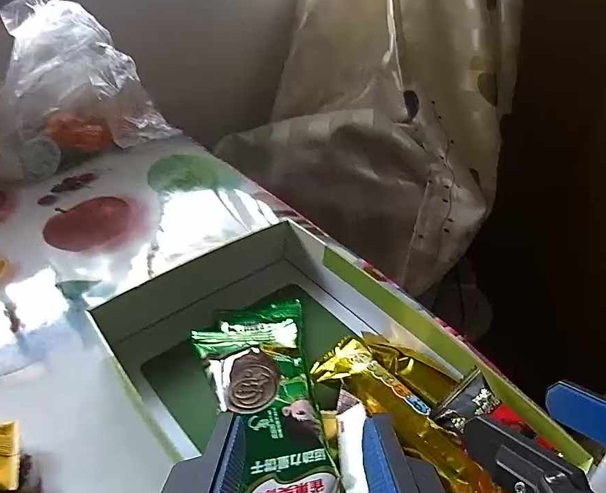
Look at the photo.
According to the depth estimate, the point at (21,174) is 39 centimeters from the camera.
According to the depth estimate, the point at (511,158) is 68 centimeters from the camera.
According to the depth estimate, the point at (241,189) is 39 centimeters from the camera.
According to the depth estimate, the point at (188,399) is 21 centimeters from the camera.
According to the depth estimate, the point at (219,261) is 26 centimeters from the camera.
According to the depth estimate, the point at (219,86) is 64 centimeters from the camera.
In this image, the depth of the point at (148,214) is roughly 35 centimeters.
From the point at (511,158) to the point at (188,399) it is 68 centimeters.
